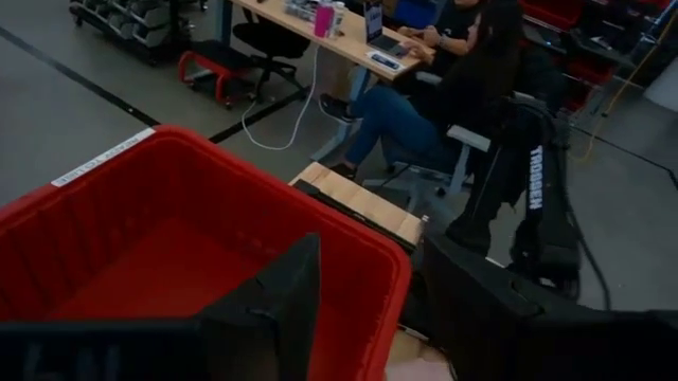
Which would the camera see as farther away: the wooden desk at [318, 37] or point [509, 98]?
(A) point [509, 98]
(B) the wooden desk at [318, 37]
B
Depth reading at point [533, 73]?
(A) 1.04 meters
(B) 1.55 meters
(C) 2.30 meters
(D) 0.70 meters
B
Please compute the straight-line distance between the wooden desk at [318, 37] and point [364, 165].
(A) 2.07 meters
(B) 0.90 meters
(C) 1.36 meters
B
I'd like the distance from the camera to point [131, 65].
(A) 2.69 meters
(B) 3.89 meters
A
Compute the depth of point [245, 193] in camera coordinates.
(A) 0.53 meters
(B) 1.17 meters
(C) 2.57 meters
A
